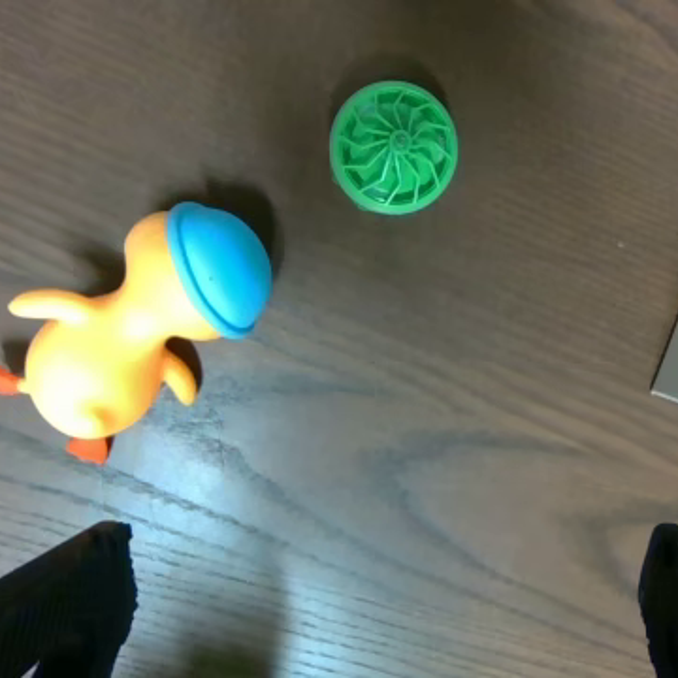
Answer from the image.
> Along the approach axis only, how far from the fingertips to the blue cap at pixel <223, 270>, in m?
Approximately 0.134 m.
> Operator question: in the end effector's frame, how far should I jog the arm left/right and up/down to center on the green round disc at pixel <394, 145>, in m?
Right by 0.007 m, up by 0.035 m.
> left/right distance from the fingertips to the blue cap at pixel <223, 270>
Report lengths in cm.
Left by 5.4 cm.
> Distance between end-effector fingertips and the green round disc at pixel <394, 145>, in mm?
Approximately 180 mm.
